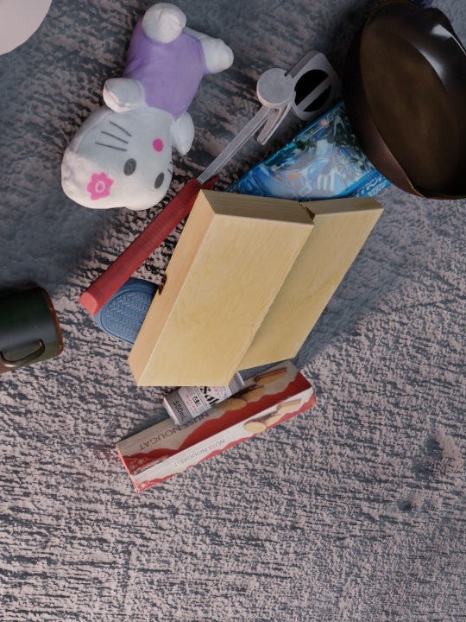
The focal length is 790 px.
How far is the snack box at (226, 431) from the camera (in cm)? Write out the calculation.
Edge pixels: (125, 469), (307, 379)
True size ≈ 27.6 cm
Apparent size = √((307 − 125)² + (469 − 379)²) = 203 px
Depth = focal length × true size / apparent size = 790 × 27.6 / 203 = 107.4 cm
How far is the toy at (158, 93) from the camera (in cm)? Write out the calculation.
Edge pixels: (183, 13), (75, 203)
True size ≈ 22.1 cm
Apparent size = √((183 − 75)² + (203 − 13)²) = 219 px
Depth = focal length × true size / apparent size = 790 × 22.1 / 219 = 79.7 cm
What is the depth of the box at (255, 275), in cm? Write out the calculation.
Edge pixels: (136, 383), (381, 206)
True size ≈ 34.9 cm
Apparent size = √((381 − 136)² + (383 − 206)²) = 302 px
Depth = focal length × true size / apparent size = 790 × 34.9 / 302 = 91.3 cm
